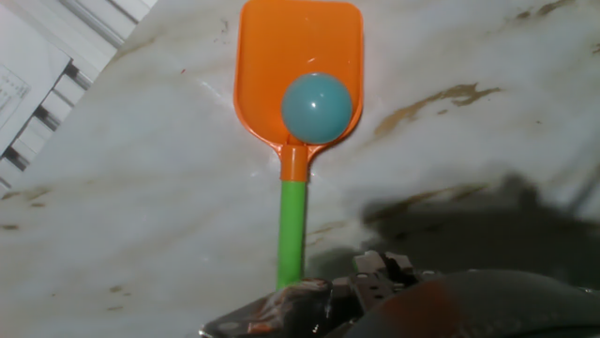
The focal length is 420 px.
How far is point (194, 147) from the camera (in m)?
0.365
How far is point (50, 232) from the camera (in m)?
0.370
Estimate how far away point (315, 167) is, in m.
0.363
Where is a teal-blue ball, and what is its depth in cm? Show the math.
Pixel: (317, 101)
Opposite edges: (281, 108), (352, 108)
Size in the image = 352 - 281 = 71 px
True size: about 5.3 cm
Depth = focal length * true size / size in the image = 420 * 5.3 / 71 = 31.4 cm
